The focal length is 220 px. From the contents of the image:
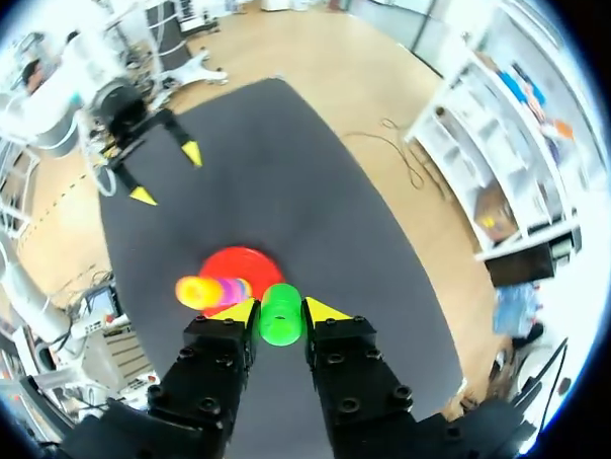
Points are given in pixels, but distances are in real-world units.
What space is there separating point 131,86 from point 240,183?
0.318 meters

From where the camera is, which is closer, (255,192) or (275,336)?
(275,336)

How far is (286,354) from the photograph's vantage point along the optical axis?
383 mm

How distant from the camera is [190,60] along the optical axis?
1.298 metres

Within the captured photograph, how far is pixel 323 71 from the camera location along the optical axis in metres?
1.616

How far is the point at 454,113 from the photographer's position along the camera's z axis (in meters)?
0.952

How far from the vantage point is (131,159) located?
431 mm

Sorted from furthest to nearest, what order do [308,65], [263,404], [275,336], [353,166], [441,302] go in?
[308,65]
[441,302]
[353,166]
[263,404]
[275,336]

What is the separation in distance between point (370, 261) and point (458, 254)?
1.339 meters

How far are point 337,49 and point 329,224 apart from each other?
2.435 m

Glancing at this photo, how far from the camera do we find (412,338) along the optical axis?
0.421 m

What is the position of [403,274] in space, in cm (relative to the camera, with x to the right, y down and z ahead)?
(22.8, 10.4, 45.5)

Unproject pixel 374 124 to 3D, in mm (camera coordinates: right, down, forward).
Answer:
(566, -829, 1496)

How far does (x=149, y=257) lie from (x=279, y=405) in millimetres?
443

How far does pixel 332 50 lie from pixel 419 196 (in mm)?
1853

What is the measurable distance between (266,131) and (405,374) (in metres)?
0.707

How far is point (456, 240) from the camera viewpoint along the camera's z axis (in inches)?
52.47

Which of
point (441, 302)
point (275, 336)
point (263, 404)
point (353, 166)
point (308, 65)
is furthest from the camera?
point (308, 65)

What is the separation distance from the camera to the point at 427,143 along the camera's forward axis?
1.331 m

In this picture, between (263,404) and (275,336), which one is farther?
(263,404)

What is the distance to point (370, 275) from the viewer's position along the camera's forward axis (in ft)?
1.460

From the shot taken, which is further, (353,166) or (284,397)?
(353,166)

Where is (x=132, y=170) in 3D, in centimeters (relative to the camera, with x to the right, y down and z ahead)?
(-46.9, -15.9, 42.5)
